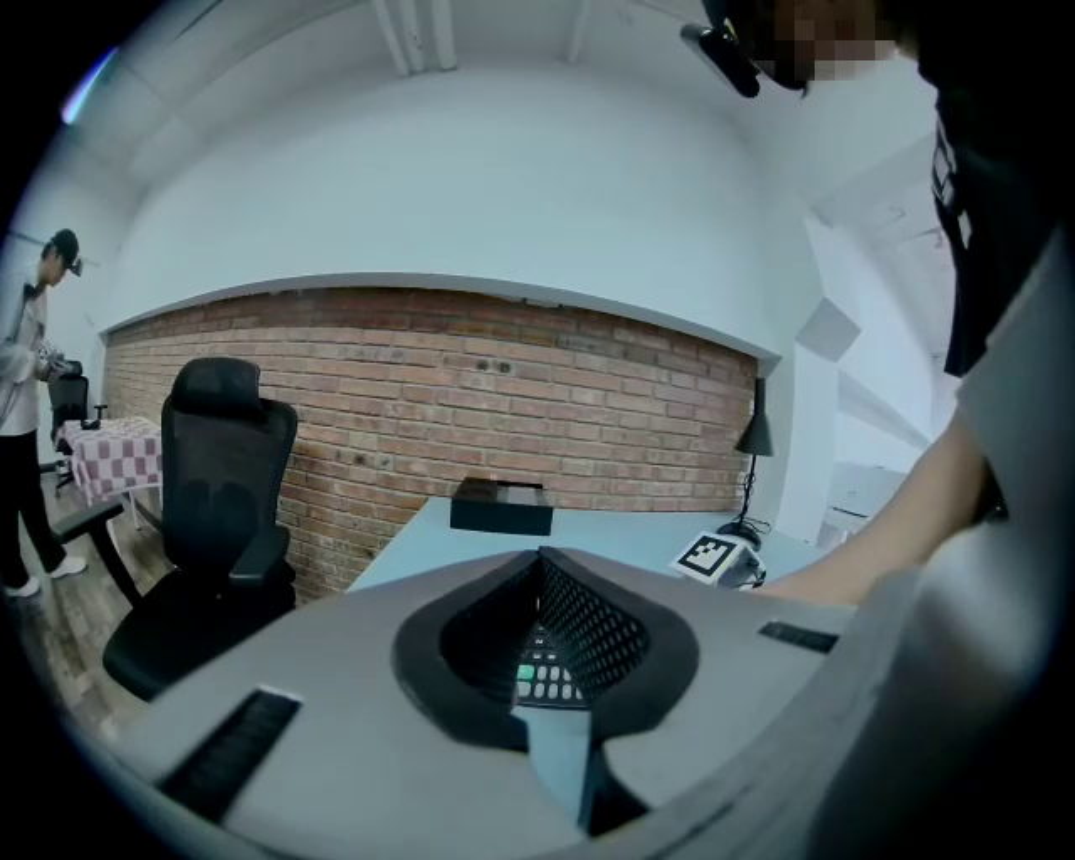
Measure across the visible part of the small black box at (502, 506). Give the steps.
True size: about 23.6 cm
Edge pixels: (453, 502), (551, 511)
Apparent size = sqrt((551 - 453)^2 + (511 - 502)^2) = 98 px
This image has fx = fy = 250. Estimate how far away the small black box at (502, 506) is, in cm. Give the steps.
Depth = focal length * true size / apparent size = 250 * 23.6 / 98 = 60.2 cm
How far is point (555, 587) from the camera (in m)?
0.092
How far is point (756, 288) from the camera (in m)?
0.721
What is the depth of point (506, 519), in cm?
58.2
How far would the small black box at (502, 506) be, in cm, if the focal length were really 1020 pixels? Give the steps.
Depth = focal length * true size / apparent size = 1020 * 23.6 / 98 = 245.6 cm
